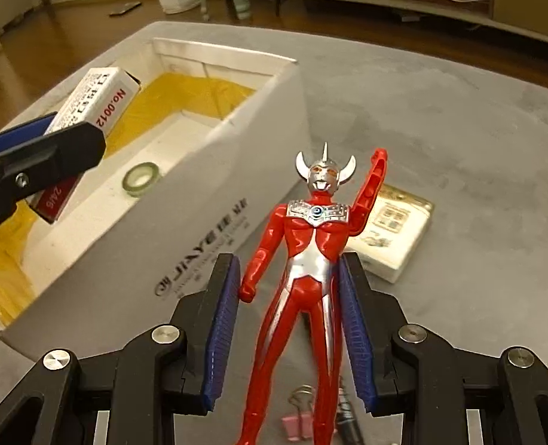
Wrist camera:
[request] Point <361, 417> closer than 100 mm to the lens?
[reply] no
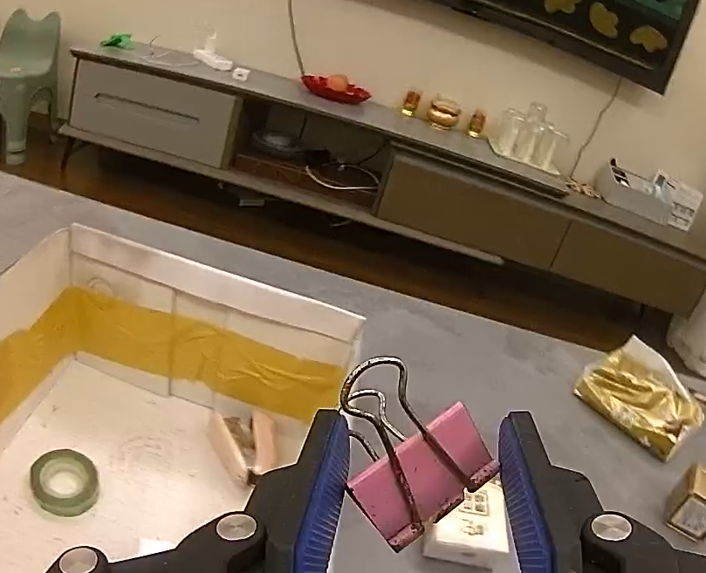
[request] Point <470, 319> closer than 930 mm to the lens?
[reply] yes
